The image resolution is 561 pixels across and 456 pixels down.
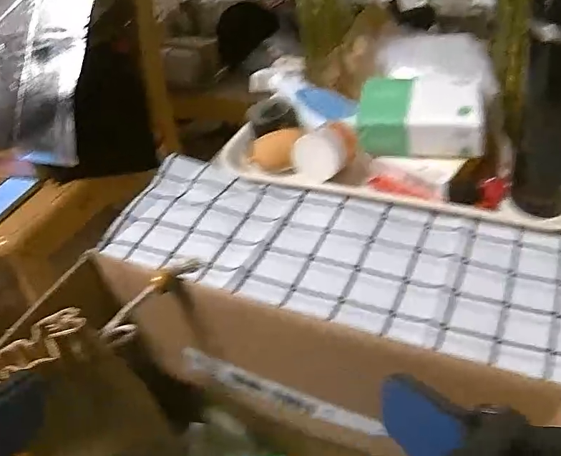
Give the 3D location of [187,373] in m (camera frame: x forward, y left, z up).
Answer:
(0.306, 0.054, -0.086)

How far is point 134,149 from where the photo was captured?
0.809 metres

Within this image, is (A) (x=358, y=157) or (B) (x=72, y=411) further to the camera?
(A) (x=358, y=157)

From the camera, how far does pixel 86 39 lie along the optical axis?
26.13 inches

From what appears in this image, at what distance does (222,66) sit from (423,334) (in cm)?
80.3

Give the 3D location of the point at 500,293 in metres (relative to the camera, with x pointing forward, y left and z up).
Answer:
(0.443, -0.195, -0.056)

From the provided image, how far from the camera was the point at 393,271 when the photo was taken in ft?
1.579

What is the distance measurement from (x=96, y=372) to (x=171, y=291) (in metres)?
0.057

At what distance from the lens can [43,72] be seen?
0.682m

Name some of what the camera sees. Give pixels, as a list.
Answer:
- pouch (29,358)

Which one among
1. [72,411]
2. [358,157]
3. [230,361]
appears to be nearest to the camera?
[72,411]

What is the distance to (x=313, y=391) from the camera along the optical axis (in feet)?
0.839

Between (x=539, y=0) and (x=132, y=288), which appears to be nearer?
(x=132, y=288)

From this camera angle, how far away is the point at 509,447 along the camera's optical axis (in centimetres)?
7.5

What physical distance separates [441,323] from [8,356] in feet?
1.086

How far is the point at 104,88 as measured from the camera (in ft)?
2.590

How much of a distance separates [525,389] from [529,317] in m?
0.250

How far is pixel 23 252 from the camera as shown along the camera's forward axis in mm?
668
